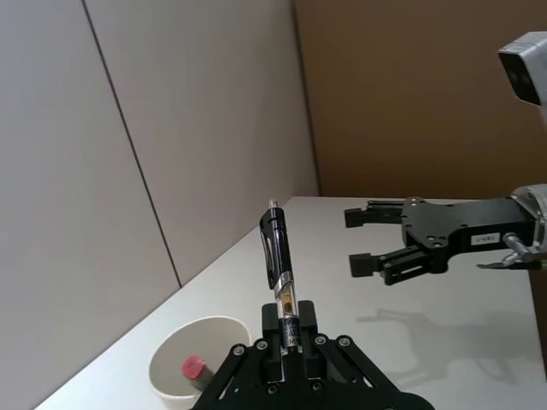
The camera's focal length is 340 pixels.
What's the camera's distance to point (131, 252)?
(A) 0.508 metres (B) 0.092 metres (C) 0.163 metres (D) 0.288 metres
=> A
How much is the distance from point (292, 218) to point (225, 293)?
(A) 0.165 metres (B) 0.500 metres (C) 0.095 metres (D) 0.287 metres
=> D
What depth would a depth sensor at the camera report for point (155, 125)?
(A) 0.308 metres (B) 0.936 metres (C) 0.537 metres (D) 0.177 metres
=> C
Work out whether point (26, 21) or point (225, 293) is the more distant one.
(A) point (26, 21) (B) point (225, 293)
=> B
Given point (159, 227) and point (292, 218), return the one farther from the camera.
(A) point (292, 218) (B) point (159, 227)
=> A
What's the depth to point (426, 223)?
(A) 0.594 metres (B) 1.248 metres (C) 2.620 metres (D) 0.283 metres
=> D
